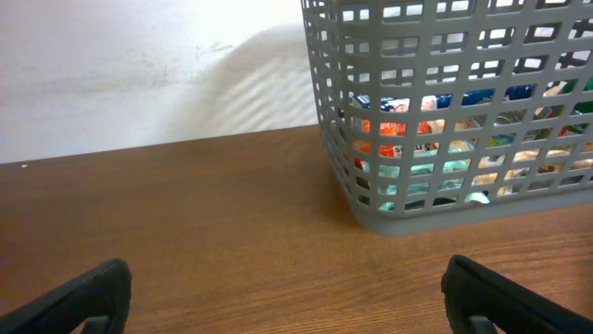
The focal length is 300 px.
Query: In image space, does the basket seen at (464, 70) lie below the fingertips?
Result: no
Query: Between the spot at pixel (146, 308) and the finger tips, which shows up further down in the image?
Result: the spot at pixel (146, 308)
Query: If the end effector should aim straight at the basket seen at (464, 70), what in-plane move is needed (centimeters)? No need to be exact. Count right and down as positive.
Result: (13, -4)
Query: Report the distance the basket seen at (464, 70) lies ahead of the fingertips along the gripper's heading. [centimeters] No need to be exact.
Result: 17
